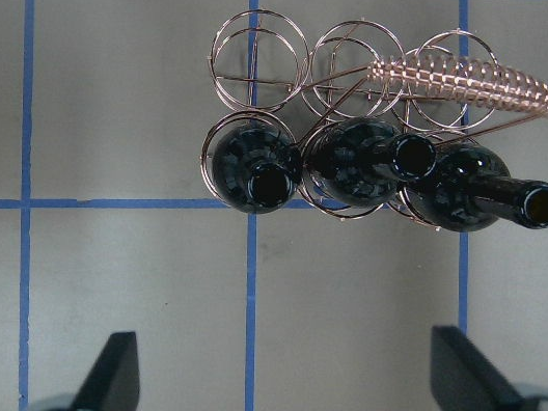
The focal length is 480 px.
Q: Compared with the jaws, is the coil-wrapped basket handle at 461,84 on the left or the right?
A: Right.
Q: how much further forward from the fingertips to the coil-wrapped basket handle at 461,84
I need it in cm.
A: 5.7 centimeters.
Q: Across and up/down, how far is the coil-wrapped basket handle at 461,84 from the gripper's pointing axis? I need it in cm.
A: Right by 8.2 centimeters, then up by 8.8 centimeters.
